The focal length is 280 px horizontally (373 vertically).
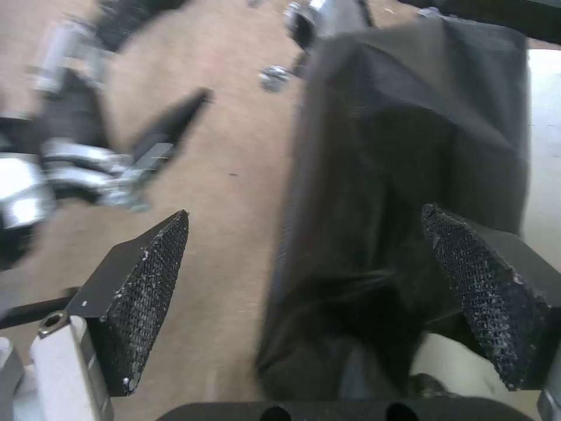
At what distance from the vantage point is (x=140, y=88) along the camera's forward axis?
46.1cm

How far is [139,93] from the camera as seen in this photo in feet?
1.504

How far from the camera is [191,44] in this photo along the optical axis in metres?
0.483

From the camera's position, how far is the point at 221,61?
1.570 feet

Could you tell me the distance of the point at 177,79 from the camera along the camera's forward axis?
18.15 inches

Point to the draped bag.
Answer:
[409,147]

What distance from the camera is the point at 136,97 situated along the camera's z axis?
0.457 metres

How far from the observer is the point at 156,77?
46.6 centimetres
